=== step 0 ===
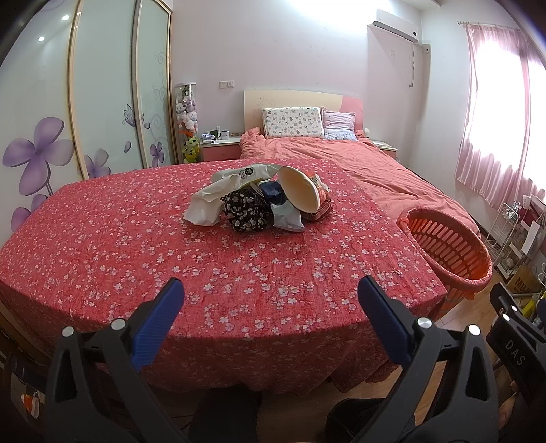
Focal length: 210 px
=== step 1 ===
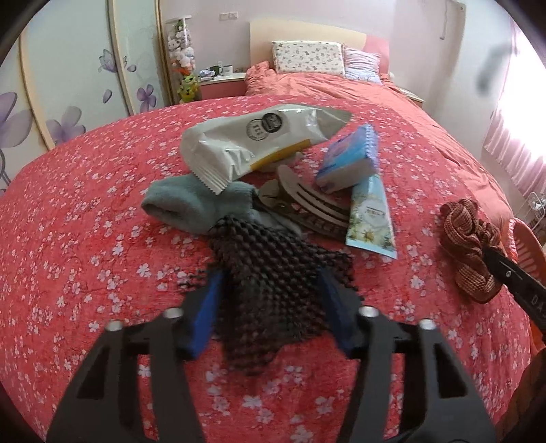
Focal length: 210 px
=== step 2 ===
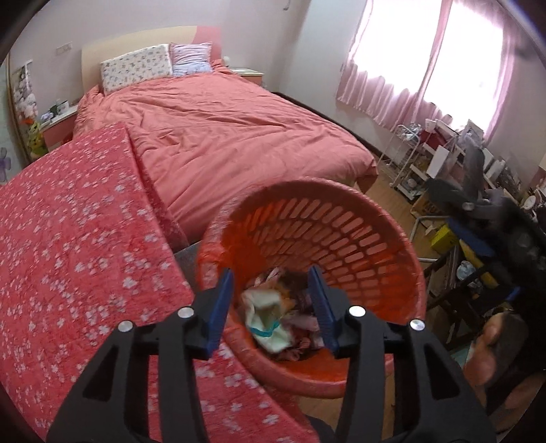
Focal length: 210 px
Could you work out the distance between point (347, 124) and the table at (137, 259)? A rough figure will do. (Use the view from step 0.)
252 centimetres.

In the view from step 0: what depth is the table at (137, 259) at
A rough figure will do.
28 centimetres.

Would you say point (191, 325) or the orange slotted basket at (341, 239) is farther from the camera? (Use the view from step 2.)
The orange slotted basket at (341, 239).

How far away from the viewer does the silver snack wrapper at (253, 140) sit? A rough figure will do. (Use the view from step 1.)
15 centimetres.

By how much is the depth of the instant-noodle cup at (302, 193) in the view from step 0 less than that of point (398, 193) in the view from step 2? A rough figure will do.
136 centimetres.

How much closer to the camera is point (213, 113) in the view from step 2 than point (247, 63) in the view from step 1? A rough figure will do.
67 centimetres.

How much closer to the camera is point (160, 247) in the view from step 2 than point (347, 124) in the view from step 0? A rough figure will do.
201 centimetres.

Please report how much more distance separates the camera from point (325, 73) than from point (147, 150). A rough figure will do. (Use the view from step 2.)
147 centimetres.

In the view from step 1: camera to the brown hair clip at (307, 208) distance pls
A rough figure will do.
13 centimetres.

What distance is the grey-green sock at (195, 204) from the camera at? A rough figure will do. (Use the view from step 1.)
14 centimetres.

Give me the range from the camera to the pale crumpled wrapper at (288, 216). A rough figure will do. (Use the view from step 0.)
33 centimetres.

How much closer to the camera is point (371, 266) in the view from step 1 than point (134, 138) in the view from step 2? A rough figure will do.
54 centimetres.

